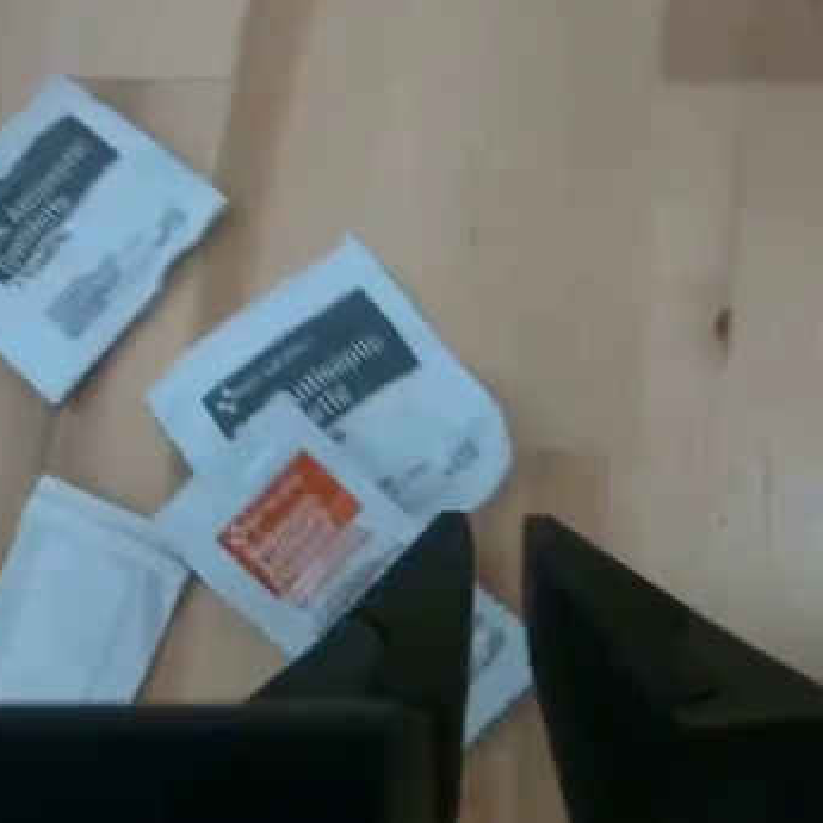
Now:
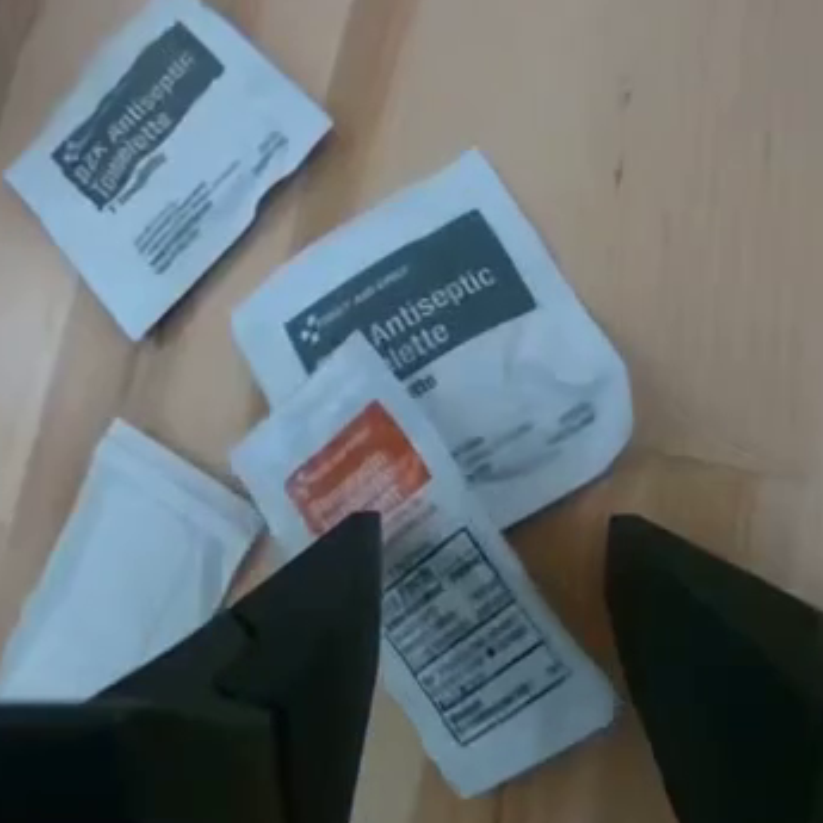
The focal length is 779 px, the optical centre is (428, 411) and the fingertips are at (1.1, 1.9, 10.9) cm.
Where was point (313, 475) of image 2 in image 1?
[250, 524]
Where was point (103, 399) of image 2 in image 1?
[24, 461]
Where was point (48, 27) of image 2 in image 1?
out of view
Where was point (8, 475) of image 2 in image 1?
out of view
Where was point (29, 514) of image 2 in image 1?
out of view
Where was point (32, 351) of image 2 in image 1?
out of view
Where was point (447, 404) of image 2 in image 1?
[359, 451]
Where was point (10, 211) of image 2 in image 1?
out of view
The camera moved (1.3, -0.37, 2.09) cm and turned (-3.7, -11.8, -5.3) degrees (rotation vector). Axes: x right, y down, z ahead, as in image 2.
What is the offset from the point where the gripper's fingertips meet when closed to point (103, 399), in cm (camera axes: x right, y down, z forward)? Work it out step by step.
Same point in image 1: (24, 461)
Lens distortion: small
Corrected for the turn = (24, 461) rotated by (3.7, 11.8, 5.3) degrees = (210, 381)
Parallax in x = 210 - 103 = 107 px
Pixels from centre = 210 - 428 = -218 px
Depth = (focal length * move right - pixels from centre * move ahead) / parallax = (779 * 1.3 - (-218) * 2.09) / 107 = (1012.7 - (-455.62)) / 107 = 1468.32 / 107 = 13.7 cm
Right of the camera = (x - centre x) * depth / focal length = (103 - 428) * 13.7 / 779 = -5.7 cm
Down from the camera = (y - centre y) * depth / focal length = (399 - 411) * 13.7 / 779 = -0.2 cm
Offset = (right, down, depth) - fingertips = (-5.7, -0.2, 13.7) - (1.1, 1.9, 10.9) = (-6.8, -2.1, 2.8) cm
If I closed now, would that point be between the fingertips? no
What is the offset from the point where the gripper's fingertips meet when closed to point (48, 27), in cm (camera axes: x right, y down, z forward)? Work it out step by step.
Same point in image 1: out of view, so can't triangulate
Depth by eye ~ 15.8 cm
Right of the camera = (x - centre x) * depth / focal length = (48 - 428) * 15.8 / 779 = -7.7 cm
Down from the camera = (y - centre y) * depth / focal length = (27 - 411) * 15.8 / 779 = -7.8 cm
Offset = (right, down, depth) - fingertips = (-7.7, -7.8, 15.8) - (1.1, 1.9, 10.9) = (-8.8, -9.7, 4.9) cm
If I closed now, would that point be between the fingertips? no
